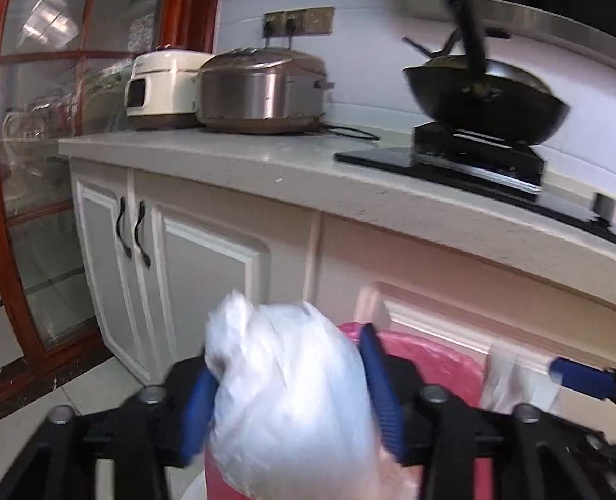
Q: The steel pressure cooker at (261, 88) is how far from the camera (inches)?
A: 23.6 inches
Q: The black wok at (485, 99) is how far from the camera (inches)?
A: 13.8 inches
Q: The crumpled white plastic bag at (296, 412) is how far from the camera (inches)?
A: 3.1 inches
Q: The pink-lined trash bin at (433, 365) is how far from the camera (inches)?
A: 10.5 inches
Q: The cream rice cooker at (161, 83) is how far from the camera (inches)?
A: 27.2 inches
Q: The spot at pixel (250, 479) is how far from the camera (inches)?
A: 2.8 inches
